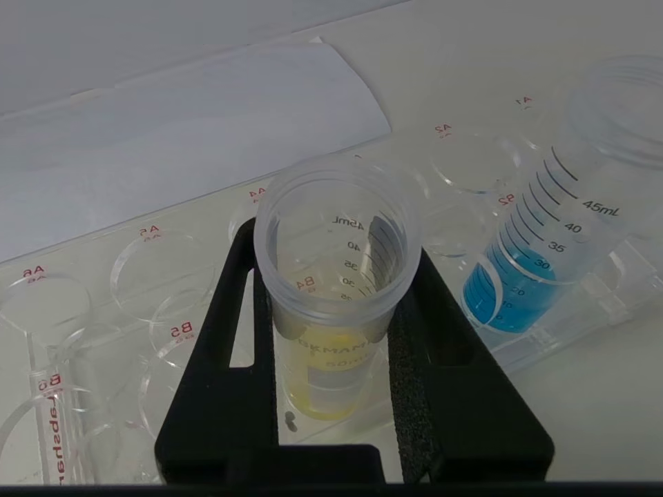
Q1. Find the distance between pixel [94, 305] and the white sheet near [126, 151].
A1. The distance is about 3.8 in.

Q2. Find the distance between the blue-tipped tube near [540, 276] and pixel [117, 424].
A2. The distance is about 6.5 in.

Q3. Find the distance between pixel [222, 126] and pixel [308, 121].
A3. The distance is about 2.0 in.

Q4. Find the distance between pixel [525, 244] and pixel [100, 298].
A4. The distance is about 7.0 in.

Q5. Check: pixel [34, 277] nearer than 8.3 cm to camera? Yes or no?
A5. No.

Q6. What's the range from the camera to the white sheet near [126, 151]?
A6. Its depth is about 9.6 in.

